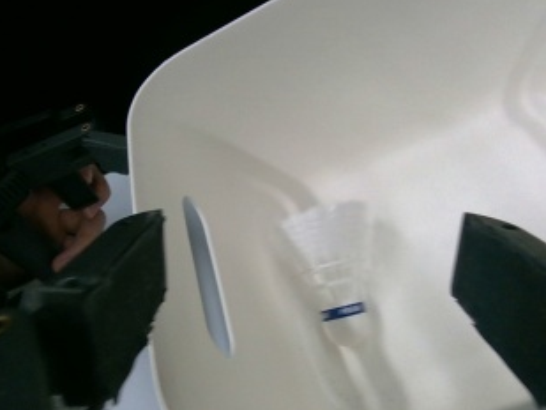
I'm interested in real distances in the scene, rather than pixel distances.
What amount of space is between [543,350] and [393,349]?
0.170m

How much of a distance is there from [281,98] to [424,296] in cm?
14.8

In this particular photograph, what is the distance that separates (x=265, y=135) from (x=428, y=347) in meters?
0.159

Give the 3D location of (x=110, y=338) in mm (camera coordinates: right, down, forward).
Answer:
(-29, 24, 68)

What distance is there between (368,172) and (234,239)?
12.1 centimetres

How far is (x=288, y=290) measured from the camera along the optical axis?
251 millimetres

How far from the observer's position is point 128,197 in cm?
36.1

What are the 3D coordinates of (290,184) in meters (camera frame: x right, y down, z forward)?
(0.013, -0.015, 0.283)

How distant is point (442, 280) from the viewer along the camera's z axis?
23.7 centimetres

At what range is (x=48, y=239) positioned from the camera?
0.249 m

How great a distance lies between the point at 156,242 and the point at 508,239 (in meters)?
0.077

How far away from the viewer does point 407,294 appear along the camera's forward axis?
9.44 inches

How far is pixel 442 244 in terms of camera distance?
9.75 inches

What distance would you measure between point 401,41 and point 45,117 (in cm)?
20.8

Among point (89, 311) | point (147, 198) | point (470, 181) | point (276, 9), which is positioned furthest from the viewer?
point (470, 181)

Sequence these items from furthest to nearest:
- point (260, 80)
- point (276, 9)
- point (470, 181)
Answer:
point (470, 181) → point (260, 80) → point (276, 9)

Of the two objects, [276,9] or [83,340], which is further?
[276,9]

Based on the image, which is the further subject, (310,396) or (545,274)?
(310,396)

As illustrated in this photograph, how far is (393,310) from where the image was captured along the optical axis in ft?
0.784

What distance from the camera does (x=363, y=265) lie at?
258 millimetres

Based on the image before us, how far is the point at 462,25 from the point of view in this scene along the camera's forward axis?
0.742 ft

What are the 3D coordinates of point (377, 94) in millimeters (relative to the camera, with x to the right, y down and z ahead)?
(67, -71, 247)

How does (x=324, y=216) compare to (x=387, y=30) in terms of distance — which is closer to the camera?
(x=387, y=30)
